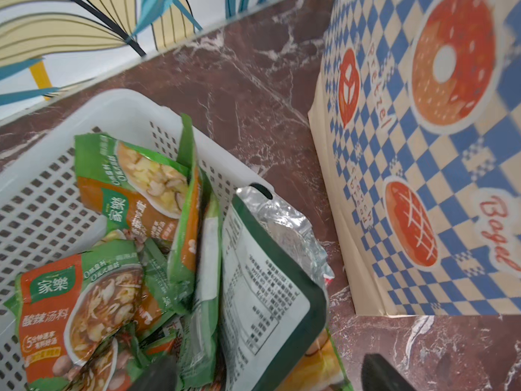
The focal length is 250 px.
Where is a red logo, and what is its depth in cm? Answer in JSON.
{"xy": [349, 84], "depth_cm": 19.2}
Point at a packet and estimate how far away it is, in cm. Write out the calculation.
Pixel: (73, 302)
Edge pixels: (60, 259), (94, 351)
Size in pixels = sqrt((94 - 60)**2 + (351 - 259)**2) = 98 px
Actual size ~ 10.4 cm
Distance = focal length * actual size / size in pixels = 250 * 10.4 / 98 = 26.5 cm
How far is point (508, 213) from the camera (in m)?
0.09
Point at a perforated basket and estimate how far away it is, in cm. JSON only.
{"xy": [23, 224], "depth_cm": 24.5}
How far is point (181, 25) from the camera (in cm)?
43.3
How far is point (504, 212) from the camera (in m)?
0.10
